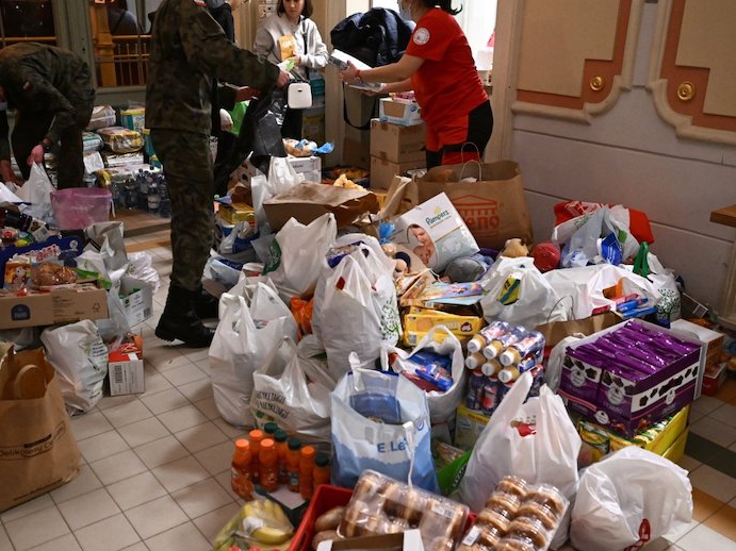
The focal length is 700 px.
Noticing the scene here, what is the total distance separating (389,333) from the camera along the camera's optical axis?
7.90ft

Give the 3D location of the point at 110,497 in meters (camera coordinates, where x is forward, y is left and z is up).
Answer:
(2.13, 0.80, -0.69)

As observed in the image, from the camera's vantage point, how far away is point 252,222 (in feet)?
11.5

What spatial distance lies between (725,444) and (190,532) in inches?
72.0

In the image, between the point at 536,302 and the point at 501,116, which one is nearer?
the point at 536,302

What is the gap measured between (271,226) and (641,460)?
185cm

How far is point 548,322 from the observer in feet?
8.22

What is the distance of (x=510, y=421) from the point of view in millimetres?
1952

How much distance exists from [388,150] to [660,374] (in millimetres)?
3048

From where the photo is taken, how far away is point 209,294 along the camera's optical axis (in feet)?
10.8

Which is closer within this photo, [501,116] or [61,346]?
[61,346]

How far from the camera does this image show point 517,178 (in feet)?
10.3

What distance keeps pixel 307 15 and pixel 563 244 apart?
9.03ft

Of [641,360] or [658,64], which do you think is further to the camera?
[658,64]

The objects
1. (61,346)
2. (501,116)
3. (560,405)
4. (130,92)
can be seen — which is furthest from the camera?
(130,92)

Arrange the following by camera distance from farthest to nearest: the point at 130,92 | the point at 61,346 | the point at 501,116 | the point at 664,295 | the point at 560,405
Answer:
the point at 130,92 → the point at 501,116 → the point at 664,295 → the point at 61,346 → the point at 560,405

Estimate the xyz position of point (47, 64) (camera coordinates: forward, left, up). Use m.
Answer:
(3.43, 1.62, 1.07)

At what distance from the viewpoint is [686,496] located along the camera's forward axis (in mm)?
1955

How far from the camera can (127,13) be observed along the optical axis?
5.03m

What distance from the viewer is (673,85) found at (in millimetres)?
3167

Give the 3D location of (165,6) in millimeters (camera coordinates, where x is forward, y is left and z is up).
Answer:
(2701, 795, 1058)

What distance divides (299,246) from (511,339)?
37.7 inches

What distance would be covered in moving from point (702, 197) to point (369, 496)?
2.22 meters
